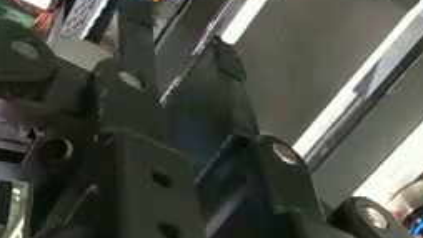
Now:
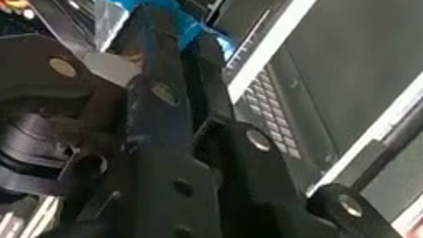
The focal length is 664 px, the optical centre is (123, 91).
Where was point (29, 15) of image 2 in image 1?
out of view
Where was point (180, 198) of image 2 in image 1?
on the gripper
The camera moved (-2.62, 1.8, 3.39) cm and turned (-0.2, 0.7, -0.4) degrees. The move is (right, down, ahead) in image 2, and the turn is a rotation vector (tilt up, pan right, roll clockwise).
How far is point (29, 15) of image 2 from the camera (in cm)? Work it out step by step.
Same point in image 1: out of view, so can't triangulate
Depth by eye ≈ 32.6 cm
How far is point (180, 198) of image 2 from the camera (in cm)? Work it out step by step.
Same point in image 1: it moves with the camera, so can't triangulate
Depth by eye ≈ 8.8 cm
